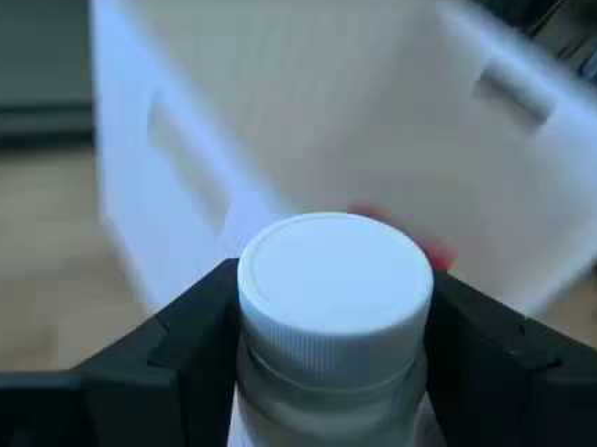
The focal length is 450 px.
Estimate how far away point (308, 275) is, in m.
0.081
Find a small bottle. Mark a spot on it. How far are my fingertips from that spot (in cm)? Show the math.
Where the fingertips would meet: at (326, 281), depth ≈ 11.0 cm
Small bottle: at (333, 272), depth ≈ 8.2 cm
Forward = object depth − fingertip depth = 8.2 − 11.0 = -2.8 cm
Right of the fingertips ≈ -0.1 cm
Down from the fingertips ≈ -0.6 cm
Total distance = √(forward² + right² + down²) = √((-2.8)² + (-0.1)² + (-0.6)²) = 2.9 cm
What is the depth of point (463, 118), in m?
0.483
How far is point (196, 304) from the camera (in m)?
0.080
